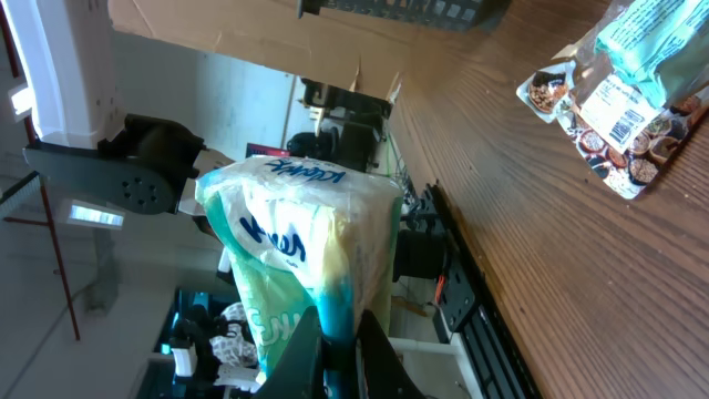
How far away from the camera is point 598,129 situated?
27.8 cm

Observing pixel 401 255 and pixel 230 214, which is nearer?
pixel 230 214

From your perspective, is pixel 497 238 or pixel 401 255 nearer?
pixel 497 238

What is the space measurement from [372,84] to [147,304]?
15.515 feet

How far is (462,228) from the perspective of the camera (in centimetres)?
51.3

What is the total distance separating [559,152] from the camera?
0.359 m

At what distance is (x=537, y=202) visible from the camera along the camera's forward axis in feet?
1.236

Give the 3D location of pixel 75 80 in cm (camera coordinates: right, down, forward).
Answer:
(-23.4, -10.0, 30.2)

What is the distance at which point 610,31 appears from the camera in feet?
0.791

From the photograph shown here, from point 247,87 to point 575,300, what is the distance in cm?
370.3

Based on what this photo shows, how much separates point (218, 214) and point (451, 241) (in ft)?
1.415

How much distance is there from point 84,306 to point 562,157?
526.6 centimetres

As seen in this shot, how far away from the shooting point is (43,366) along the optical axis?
371.5 cm

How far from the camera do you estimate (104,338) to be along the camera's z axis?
4093mm

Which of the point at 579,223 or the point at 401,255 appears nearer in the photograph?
the point at 579,223

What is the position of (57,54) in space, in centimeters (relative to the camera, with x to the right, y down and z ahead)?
(-24.1, -11.7, 29.1)

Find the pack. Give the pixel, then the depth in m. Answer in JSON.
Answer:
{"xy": [299, 239], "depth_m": 0.085}

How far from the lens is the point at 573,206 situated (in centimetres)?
32.9
